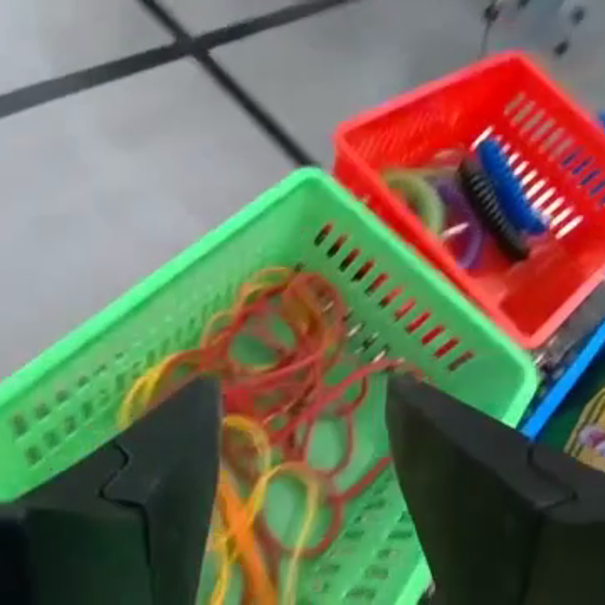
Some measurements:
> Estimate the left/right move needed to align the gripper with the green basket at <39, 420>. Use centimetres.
7.5 to the left
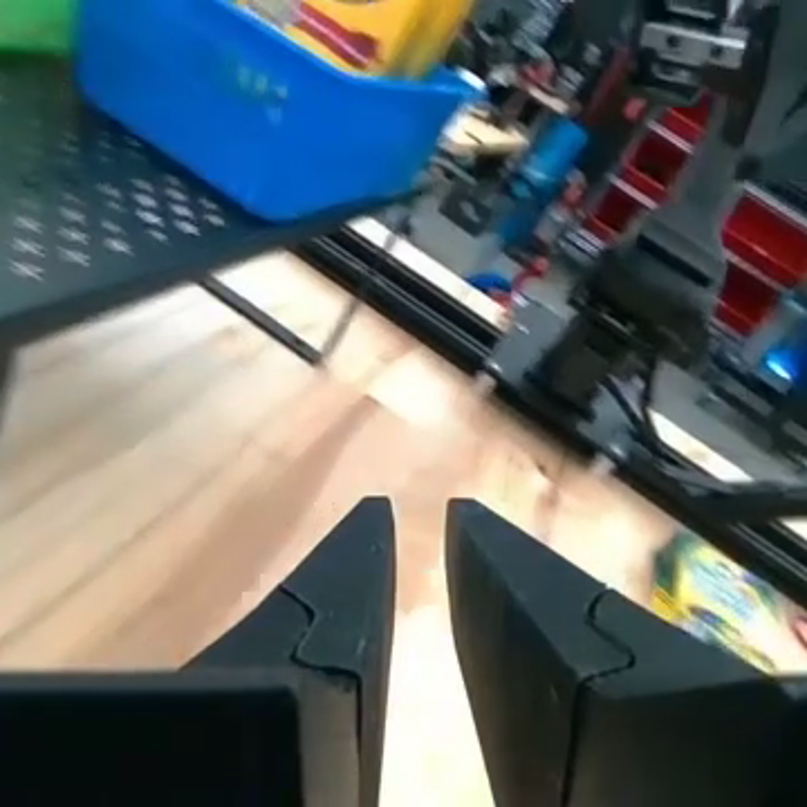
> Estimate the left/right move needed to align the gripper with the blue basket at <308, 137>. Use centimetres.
2.5 to the left
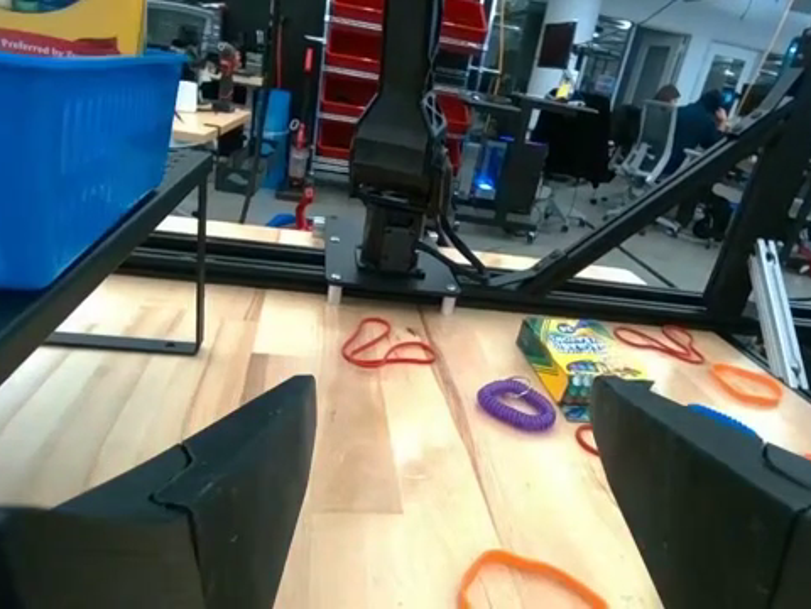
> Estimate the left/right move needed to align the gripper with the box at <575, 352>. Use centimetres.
12.0 to the right
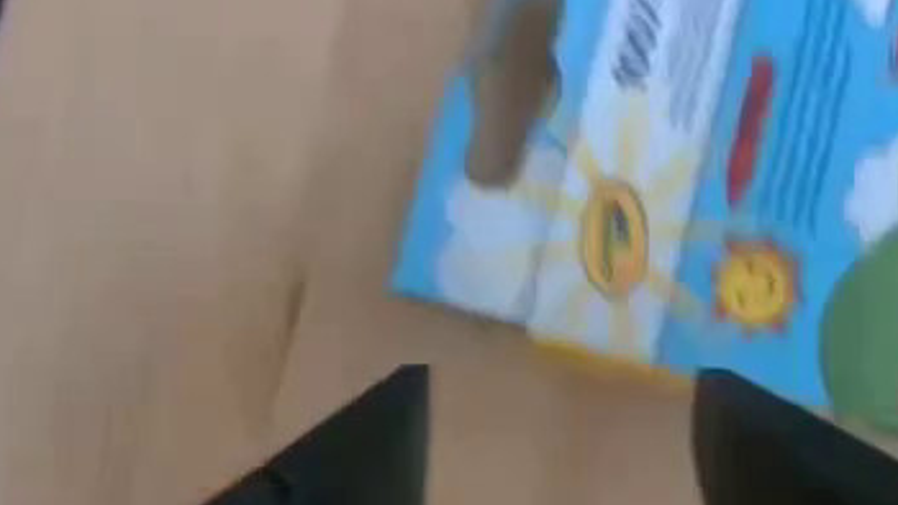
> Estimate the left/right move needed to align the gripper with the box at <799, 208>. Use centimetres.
3.6 to the right
